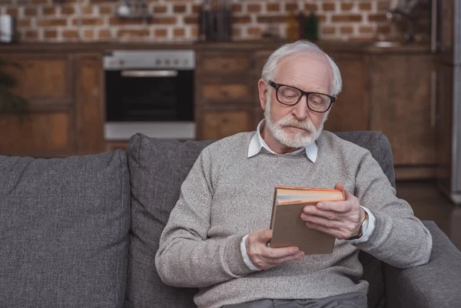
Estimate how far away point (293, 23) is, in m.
6.188
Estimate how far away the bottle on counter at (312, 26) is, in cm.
614.5
